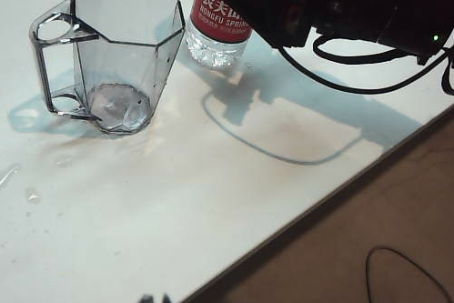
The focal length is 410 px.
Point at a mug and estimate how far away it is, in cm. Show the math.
Position in the image: (121, 45)
Opposite edges: (33, 22), (169, 71)
Apparent span = √((169 − 33)² + (71 − 22)²) = 145 px
Real span ≈ 10.1 cm
Distance = focal length × real span / apparent span = 410 × 10.1 / 145 = 28.6 cm
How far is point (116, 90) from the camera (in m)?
0.32
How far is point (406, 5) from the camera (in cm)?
31.0
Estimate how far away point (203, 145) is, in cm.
36.8
